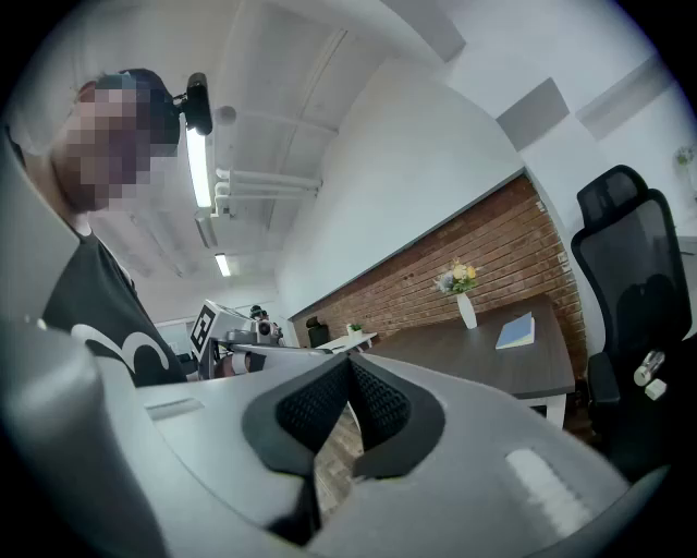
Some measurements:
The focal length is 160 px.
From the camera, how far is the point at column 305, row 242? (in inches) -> 108.0 in
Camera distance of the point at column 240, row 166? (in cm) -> 174.7 cm
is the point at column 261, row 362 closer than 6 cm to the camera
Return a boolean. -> false
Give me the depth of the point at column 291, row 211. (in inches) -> 111.9 in
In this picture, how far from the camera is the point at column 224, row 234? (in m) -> 2.317 m
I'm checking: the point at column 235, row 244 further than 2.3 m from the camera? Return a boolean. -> true
